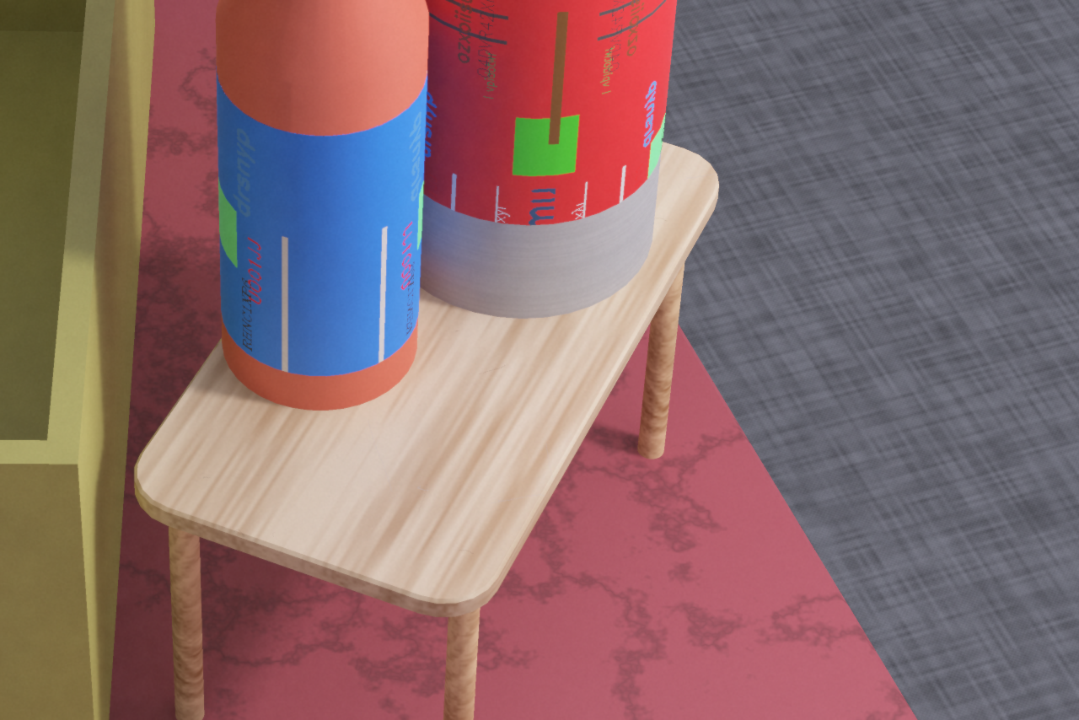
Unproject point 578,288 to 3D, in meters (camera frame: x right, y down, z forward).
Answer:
(0.012, -0.022, 1.085)

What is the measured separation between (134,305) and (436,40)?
263 millimetres

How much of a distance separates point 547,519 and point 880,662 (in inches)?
4.96

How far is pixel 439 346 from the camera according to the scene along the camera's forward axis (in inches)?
42.43

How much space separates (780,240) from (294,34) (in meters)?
1.35

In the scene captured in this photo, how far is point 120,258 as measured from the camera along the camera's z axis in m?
1.16

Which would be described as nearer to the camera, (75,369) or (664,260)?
(75,369)

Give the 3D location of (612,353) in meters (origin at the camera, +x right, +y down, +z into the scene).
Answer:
(0.023, -0.002, 1.080)

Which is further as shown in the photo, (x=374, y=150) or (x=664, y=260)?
(x=664, y=260)

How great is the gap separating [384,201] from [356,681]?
0.20 meters

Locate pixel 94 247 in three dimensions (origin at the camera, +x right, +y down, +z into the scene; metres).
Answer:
(-0.133, -0.034, 1.033)

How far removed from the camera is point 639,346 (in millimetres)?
1258

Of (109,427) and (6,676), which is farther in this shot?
(109,427)

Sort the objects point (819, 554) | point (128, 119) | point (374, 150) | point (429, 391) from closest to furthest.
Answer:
point (374, 150), point (429, 391), point (128, 119), point (819, 554)

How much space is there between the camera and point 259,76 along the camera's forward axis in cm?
96.8

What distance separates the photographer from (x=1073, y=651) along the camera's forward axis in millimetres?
2051

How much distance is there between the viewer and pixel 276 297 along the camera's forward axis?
1025 mm

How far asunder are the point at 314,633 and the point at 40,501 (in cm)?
19.2

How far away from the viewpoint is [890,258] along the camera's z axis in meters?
2.29

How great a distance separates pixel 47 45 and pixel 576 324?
13.96 inches

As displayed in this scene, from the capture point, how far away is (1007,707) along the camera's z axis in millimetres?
2018

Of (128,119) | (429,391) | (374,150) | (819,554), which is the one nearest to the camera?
(374,150)

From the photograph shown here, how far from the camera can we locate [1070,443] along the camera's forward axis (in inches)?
85.55
